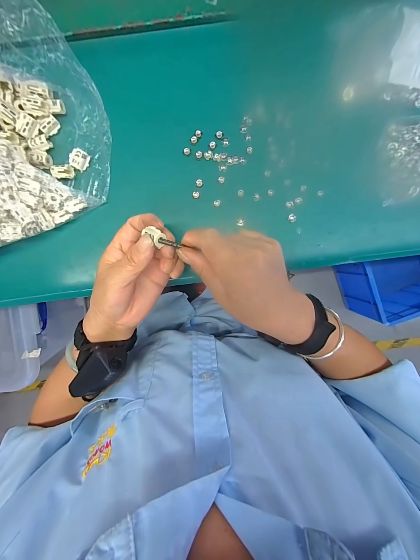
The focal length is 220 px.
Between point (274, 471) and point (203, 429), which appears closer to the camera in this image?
point (274, 471)

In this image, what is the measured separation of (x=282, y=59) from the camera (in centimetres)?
26.6

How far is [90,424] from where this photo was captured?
23.8cm

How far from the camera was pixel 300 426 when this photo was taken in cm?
19.5

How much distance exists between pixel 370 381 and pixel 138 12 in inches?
19.26

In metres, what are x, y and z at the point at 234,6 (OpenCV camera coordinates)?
(0.029, -0.317, 0.259)

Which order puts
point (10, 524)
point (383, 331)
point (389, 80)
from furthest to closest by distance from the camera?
point (383, 331)
point (389, 80)
point (10, 524)

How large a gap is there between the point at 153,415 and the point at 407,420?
0.23 meters

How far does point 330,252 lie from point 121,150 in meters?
0.29

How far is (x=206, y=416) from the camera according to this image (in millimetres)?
201

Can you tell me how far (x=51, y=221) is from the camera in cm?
26.6

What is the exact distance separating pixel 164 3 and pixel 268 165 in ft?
0.71

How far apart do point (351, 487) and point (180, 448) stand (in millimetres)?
127

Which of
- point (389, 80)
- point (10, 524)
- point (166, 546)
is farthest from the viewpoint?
point (389, 80)

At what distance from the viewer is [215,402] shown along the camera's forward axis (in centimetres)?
21.1

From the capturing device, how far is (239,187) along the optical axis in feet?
0.92

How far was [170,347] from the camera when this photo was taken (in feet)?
0.93

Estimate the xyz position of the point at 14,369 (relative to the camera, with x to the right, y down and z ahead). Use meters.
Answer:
(-0.567, 0.260, 0.650)

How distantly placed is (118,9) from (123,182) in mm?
189

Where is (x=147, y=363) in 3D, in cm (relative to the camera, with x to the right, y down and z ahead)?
(-7.3, 9.8, 26.4)

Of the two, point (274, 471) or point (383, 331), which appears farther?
point (383, 331)

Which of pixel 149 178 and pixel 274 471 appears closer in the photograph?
pixel 274 471

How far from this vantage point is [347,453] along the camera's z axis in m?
0.18
